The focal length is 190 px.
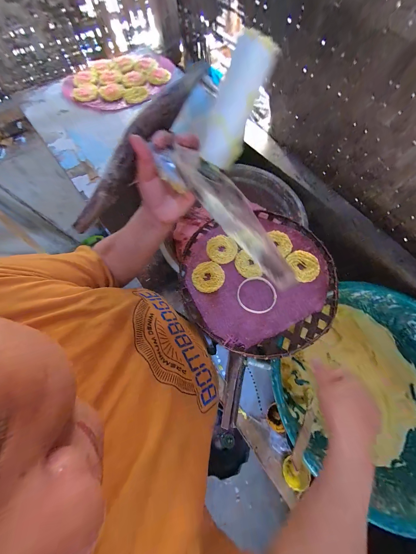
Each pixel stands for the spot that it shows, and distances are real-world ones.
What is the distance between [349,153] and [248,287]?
0.52m

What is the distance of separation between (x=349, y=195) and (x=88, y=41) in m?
1.17

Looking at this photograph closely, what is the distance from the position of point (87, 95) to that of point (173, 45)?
1.969 feet

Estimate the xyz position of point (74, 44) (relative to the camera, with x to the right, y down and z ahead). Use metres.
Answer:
(-0.536, -0.936, 0.772)

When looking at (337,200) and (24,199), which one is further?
(24,199)

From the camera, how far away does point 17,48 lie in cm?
72.8

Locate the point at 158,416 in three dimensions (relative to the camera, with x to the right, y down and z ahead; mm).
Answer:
(-54, 153, 211)

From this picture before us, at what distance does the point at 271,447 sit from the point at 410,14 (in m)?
0.95

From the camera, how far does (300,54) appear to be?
0.54 metres

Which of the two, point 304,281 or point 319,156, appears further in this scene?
point 319,156

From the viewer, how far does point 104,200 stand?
24.2cm

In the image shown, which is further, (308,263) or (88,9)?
(88,9)

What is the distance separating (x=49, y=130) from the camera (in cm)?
58.2

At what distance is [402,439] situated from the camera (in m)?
0.45

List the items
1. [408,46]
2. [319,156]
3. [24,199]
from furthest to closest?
[24,199]
[319,156]
[408,46]

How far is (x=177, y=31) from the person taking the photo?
869mm

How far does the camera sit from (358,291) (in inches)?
19.45

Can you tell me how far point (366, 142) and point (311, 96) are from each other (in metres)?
0.23

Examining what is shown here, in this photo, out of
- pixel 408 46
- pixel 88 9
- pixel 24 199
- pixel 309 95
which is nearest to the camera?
pixel 408 46

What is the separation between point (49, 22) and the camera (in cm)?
71.6

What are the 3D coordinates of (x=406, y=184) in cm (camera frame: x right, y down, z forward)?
(51.4, -23.9, 49.6)

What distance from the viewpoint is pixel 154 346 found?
0.887 ft

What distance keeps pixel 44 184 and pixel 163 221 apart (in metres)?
1.08
